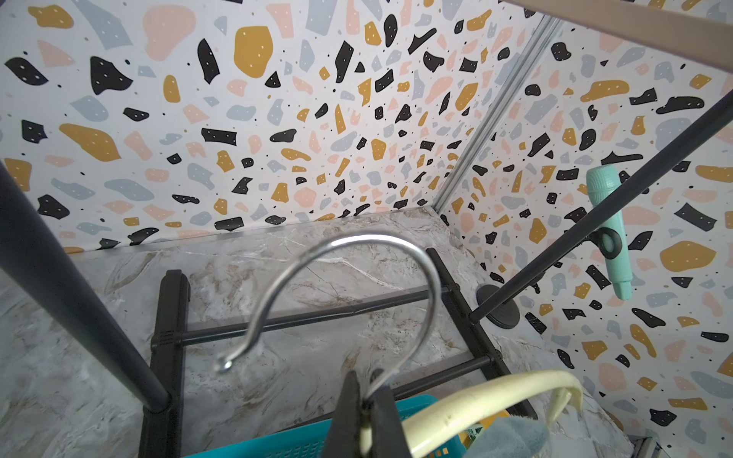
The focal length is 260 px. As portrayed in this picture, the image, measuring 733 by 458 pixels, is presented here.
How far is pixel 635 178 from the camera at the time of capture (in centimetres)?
33.5

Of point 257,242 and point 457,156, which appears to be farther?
point 457,156

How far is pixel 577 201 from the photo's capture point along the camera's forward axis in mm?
613

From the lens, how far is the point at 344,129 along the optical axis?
0.538 meters

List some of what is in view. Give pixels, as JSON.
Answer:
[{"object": "cream hanger", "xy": [496, 389]}]

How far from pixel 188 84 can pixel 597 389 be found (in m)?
1.030

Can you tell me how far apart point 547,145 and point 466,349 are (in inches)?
20.18

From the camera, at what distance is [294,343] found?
1.464 feet

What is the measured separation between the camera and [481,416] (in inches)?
4.56

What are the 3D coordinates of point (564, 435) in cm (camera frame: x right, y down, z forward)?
(40.0, 36.5, 50.5)

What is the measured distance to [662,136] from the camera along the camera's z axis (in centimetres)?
49.7

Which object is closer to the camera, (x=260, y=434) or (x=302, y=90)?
(x=260, y=434)

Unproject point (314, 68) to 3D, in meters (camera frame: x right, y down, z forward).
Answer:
(-0.080, -0.266, 0.428)

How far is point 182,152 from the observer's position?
1.371 feet

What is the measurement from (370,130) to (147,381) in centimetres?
53.3

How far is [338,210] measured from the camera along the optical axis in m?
0.706

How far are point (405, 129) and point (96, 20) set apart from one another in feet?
1.707
